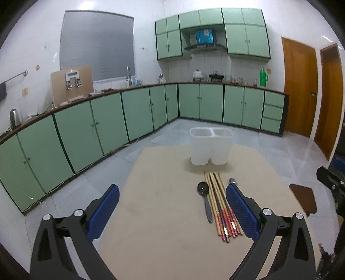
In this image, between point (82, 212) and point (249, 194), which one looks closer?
point (82, 212)

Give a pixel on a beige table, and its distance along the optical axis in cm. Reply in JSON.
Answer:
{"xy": [164, 215], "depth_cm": 30.0}

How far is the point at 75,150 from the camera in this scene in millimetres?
1117

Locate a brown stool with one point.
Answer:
[303,197]

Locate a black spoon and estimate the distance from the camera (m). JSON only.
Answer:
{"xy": [204, 194], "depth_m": 0.351}

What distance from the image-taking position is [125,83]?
203.2 centimetres

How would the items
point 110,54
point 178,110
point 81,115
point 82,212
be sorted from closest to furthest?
point 82,212, point 81,115, point 110,54, point 178,110

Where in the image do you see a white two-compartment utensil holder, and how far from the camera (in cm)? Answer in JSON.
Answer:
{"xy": [211, 149], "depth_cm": 44.1}

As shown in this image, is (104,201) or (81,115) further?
(81,115)

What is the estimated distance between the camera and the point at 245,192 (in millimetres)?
338

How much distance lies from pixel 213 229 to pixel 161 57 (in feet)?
10.050

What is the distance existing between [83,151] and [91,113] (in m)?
0.422

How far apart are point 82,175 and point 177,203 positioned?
52.83 inches

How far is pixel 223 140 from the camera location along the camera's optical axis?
0.409m

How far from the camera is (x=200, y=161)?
467 mm

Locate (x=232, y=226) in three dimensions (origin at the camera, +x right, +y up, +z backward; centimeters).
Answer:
(14.5, -19.0, -24.9)

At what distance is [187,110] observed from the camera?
2.594 meters

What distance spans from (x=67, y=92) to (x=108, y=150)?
89.4 centimetres

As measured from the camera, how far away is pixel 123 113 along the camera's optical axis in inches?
62.05

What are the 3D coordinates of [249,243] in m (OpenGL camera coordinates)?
(0.173, -0.218, -0.197)

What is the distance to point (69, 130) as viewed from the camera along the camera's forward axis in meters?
1.022
